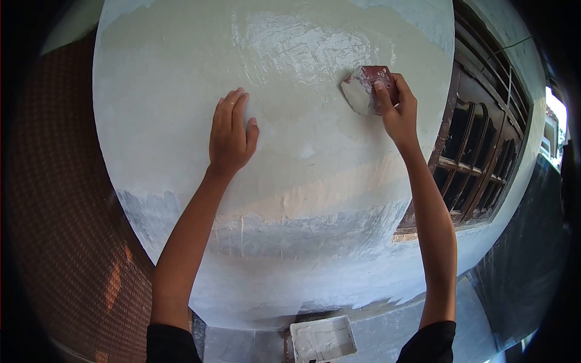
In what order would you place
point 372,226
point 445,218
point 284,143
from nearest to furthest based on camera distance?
point 445,218
point 284,143
point 372,226

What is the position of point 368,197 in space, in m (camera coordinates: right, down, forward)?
(0.202, 0.028, 0.451)

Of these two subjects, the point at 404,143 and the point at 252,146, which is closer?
the point at 404,143

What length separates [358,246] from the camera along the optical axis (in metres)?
0.56

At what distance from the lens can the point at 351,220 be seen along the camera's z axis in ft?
1.61

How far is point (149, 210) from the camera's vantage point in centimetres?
42.8

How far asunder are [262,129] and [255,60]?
132mm

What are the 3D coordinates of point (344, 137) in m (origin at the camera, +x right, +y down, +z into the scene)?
(0.111, -0.099, 0.357)

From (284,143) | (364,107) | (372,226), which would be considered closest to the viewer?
(364,107)

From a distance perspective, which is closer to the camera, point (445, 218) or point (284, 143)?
point (445, 218)

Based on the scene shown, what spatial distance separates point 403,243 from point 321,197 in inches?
16.76

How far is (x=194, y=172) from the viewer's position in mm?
368

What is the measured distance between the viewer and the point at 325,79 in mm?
293

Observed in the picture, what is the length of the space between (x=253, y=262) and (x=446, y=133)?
29.36 inches

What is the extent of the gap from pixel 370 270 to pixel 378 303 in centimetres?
62.7

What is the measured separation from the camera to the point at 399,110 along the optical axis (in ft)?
0.79

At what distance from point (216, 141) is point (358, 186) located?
330 millimetres

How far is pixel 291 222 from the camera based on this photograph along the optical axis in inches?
18.76

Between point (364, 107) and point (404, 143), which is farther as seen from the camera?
point (364, 107)

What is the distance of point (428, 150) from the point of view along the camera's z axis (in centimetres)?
38.4

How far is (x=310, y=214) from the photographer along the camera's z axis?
467mm

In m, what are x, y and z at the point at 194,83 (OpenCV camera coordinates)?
(-0.177, -0.190, 0.270)

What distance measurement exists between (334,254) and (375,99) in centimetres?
48.3
